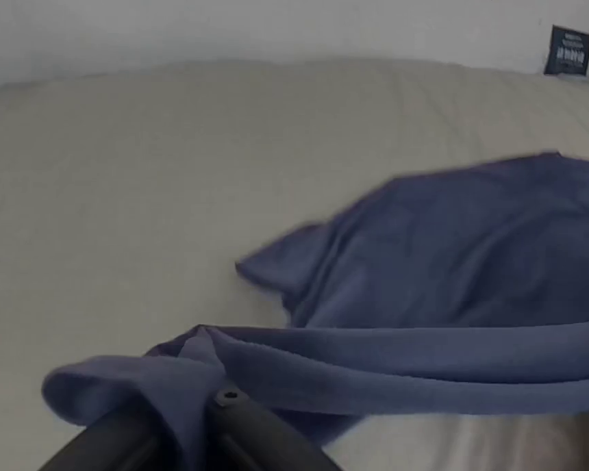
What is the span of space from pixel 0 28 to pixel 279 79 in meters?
0.710

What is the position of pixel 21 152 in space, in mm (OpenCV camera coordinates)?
(-400, -125, 470)

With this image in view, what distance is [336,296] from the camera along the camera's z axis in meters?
0.310

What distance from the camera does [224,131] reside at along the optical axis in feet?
1.696

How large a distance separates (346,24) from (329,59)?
4.30 inches

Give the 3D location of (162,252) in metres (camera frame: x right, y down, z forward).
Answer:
(-0.121, 0.017, 0.346)

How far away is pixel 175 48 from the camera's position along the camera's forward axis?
2.597 feet

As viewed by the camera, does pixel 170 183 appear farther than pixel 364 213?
Yes

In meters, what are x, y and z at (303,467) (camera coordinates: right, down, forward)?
(0.004, 0.045, 0.069)

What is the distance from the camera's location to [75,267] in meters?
0.323

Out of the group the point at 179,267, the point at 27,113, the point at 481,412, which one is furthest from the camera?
the point at 27,113

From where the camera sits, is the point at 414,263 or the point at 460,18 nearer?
the point at 414,263

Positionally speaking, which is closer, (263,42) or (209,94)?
(209,94)

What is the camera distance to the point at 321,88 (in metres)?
0.646

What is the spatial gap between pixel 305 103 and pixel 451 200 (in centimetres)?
29.4

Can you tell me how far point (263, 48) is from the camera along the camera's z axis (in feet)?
2.685

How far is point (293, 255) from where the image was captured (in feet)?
1.130

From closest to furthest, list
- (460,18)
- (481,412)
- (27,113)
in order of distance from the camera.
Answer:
(481,412), (27,113), (460,18)

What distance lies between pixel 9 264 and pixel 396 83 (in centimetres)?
68.0

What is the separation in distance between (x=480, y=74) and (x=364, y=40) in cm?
27.3

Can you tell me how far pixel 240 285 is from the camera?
32.4 centimetres

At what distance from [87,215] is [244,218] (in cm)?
17.2

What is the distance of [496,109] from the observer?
0.626 metres
